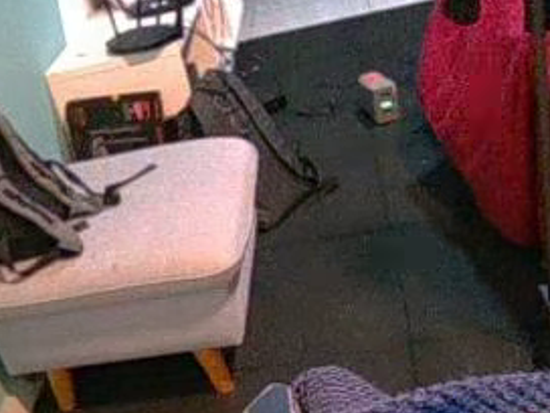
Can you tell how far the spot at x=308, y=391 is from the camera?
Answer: 9.4 centimeters from the camera.
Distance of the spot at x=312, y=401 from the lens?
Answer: Somewhere near 9.0 centimeters.
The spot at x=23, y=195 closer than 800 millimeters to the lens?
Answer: No
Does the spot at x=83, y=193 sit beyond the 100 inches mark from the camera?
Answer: No
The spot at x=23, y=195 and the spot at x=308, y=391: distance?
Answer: The distance is about 130.2 centimeters.
